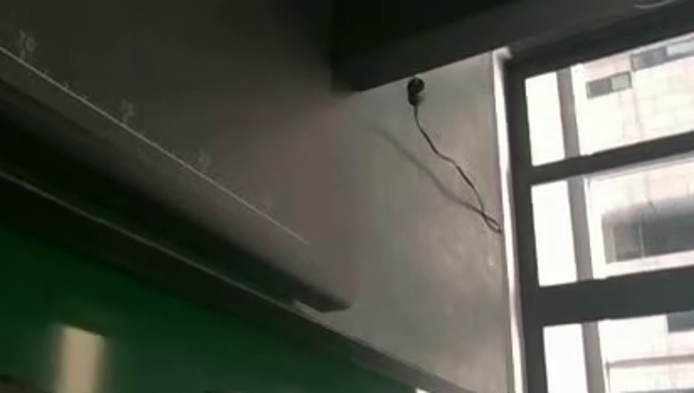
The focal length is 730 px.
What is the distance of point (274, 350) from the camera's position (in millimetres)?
481

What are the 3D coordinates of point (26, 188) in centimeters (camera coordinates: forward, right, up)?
(28.8, -12.9, 0.3)

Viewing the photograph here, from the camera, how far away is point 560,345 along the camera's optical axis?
3.04m

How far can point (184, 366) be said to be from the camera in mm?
406

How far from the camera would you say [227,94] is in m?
0.35

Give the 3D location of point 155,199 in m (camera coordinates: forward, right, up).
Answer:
(0.305, -0.081, -0.001)

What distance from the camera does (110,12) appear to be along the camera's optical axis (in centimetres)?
29.3

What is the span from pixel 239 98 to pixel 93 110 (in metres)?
0.10

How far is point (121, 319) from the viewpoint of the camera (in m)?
0.37

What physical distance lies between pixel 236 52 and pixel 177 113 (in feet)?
0.20

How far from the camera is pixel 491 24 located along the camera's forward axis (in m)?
0.43

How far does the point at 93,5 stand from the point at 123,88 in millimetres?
33

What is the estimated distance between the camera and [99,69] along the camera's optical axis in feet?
0.93

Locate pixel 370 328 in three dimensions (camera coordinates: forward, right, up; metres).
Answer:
(0.496, 0.016, -0.092)

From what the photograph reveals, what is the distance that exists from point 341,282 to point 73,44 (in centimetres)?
20.6

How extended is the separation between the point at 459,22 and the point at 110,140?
23.3cm

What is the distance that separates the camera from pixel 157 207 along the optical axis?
311 millimetres
